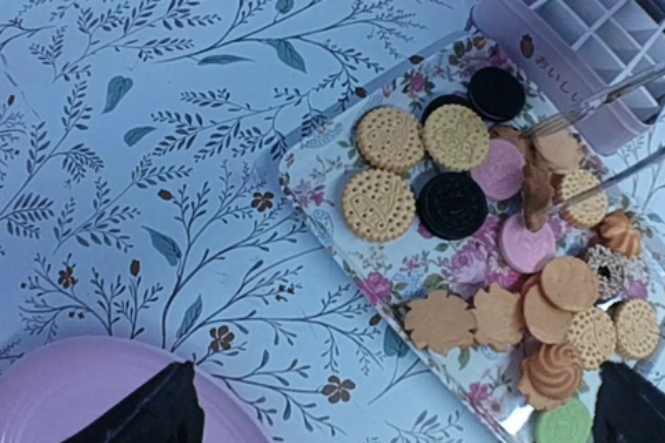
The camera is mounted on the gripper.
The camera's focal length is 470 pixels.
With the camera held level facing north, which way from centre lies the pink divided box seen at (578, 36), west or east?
East.
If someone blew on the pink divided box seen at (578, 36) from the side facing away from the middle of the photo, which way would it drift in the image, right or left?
Left.
